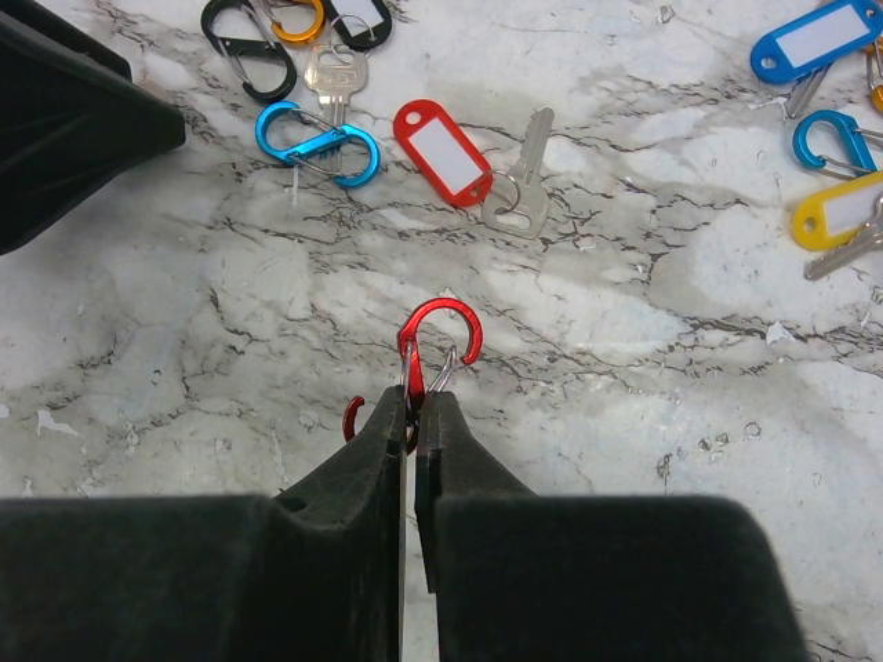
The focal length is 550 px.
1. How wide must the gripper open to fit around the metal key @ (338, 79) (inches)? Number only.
0.9
